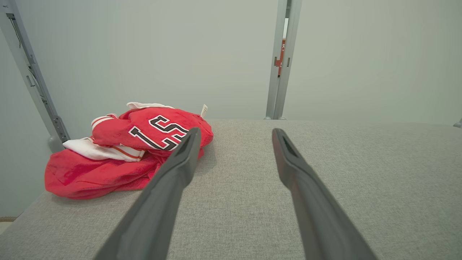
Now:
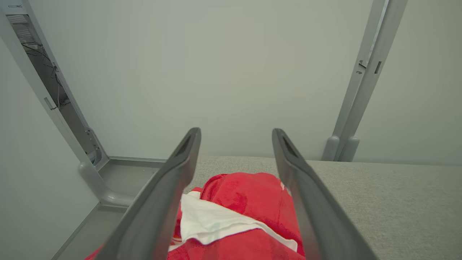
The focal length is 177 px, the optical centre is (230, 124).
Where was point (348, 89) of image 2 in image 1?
[271, 79]
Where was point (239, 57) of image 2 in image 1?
[188, 53]
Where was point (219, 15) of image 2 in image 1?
[172, 22]
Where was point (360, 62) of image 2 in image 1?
[275, 58]
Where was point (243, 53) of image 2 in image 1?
[191, 50]
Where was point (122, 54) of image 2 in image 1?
[94, 48]
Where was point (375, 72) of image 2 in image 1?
[287, 65]
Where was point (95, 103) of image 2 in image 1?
[66, 91]
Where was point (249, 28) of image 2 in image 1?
[194, 32]
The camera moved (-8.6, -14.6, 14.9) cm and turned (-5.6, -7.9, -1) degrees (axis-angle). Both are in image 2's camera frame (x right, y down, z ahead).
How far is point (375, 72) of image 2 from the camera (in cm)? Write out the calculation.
In image 1: (287, 65)
Lens distortion: too large to triangulate
Depth by eye ≈ 48.0 cm
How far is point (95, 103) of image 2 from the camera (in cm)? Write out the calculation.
In image 1: (66, 91)
Lens distortion: too large to triangulate
Depth by eye ≈ 63.6 cm
